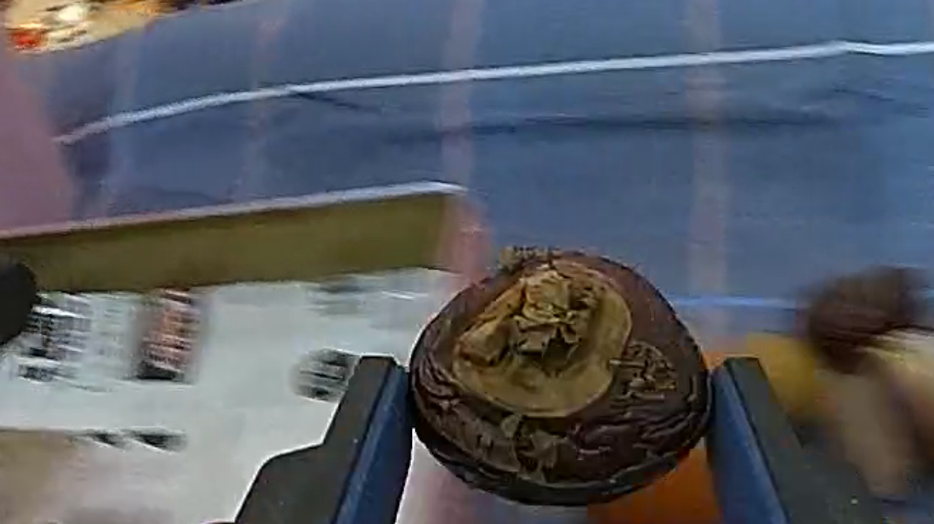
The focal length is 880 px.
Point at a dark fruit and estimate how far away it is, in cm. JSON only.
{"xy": [553, 384], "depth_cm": 10.9}
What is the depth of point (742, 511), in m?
0.094
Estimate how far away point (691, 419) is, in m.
0.109
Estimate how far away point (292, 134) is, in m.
0.338
